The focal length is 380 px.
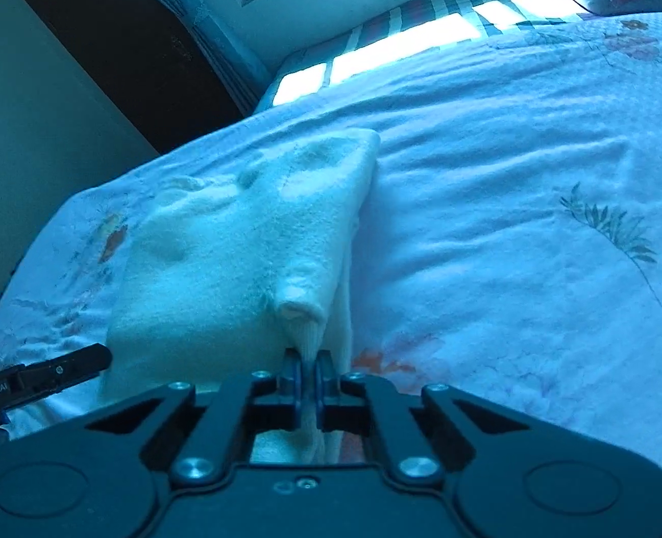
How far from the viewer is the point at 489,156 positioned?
0.686 feet

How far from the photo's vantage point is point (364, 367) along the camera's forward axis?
167 millimetres

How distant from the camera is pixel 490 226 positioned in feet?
0.594

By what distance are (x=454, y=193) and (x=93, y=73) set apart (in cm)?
267.1

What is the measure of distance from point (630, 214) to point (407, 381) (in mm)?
132

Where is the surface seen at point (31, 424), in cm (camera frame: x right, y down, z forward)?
(-32.4, 17.1, 29.5)

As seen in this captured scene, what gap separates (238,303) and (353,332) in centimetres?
5.6

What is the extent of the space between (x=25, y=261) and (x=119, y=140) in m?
1.958

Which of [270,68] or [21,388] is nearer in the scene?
[21,388]

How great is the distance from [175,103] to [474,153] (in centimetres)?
231.4

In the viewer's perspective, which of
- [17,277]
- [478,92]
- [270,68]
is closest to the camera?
[478,92]

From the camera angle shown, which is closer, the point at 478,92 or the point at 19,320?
the point at 478,92

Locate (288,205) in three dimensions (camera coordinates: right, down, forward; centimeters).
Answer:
(-2.3, -3.4, 20.1)

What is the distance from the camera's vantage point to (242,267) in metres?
0.194

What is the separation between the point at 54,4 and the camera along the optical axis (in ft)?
4.827

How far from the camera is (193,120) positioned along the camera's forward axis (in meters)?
2.144

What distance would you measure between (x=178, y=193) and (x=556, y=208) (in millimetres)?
274

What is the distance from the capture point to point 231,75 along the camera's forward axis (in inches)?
67.09

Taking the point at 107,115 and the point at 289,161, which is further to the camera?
the point at 107,115

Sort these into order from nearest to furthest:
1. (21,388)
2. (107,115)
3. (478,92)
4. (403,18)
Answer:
1. (21,388)
2. (478,92)
3. (403,18)
4. (107,115)

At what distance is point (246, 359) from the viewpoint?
152 mm

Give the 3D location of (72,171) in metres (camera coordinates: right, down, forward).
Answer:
(-1.603, -0.614, 1.925)

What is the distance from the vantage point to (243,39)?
167.9 cm
